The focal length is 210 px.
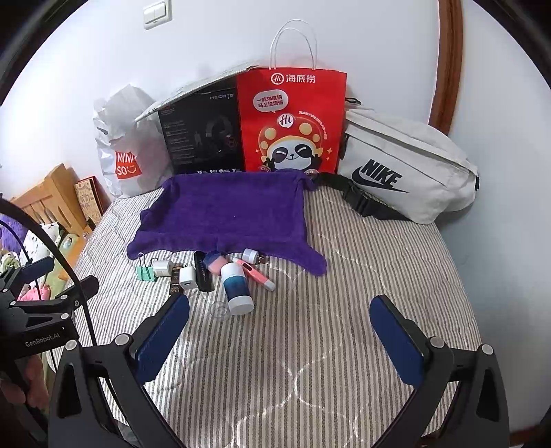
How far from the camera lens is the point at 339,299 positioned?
307 millimetres

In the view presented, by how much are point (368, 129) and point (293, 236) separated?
0.288m

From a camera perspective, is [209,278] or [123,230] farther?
[123,230]

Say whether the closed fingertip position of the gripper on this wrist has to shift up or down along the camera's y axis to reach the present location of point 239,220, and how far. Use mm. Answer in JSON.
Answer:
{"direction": "up", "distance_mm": 66}

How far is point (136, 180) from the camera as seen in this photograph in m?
0.459

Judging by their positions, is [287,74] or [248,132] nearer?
[287,74]

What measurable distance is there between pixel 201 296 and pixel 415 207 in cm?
45.7

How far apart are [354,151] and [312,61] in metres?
0.255

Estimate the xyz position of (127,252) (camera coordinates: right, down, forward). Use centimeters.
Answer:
(-32.1, 3.8, 36.0)

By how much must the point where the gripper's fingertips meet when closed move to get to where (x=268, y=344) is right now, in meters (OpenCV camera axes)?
(-0.017, 0.115, 0.134)

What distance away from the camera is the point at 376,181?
16.82 inches

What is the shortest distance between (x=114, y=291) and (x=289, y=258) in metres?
0.350

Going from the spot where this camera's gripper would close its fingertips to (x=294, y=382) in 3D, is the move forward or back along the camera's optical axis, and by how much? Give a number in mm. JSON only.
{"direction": "forward", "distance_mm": 97}

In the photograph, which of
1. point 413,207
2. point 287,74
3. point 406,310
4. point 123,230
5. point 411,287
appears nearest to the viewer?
point 406,310

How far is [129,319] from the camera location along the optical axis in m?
0.275

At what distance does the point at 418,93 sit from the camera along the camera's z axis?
405 millimetres

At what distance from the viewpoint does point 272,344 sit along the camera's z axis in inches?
10.35

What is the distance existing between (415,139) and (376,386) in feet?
1.433

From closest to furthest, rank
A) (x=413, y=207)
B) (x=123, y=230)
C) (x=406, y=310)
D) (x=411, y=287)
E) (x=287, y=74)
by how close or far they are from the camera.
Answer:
(x=406, y=310)
(x=411, y=287)
(x=287, y=74)
(x=413, y=207)
(x=123, y=230)

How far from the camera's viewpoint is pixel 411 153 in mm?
347

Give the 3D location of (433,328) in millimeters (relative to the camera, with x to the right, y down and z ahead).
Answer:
(252, 154, 254)

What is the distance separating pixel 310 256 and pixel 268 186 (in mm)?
224

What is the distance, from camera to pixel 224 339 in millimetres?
267

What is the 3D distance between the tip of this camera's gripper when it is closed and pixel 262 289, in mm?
204

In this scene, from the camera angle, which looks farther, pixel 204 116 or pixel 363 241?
pixel 204 116

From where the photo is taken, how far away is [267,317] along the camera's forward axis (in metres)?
0.293

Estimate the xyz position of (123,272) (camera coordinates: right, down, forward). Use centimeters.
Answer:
(-32.0, 7.7, 34.4)
